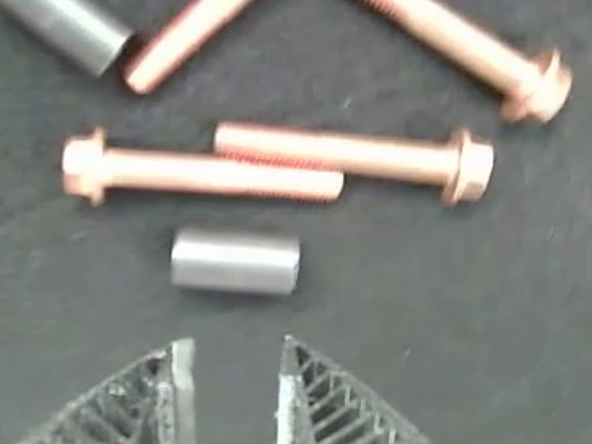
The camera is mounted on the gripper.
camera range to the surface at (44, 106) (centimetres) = 18.1
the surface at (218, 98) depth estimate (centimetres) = 18.4
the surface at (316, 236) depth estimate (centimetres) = 19.6
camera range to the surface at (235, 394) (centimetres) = 20.8
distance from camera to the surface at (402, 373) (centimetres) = 21.2
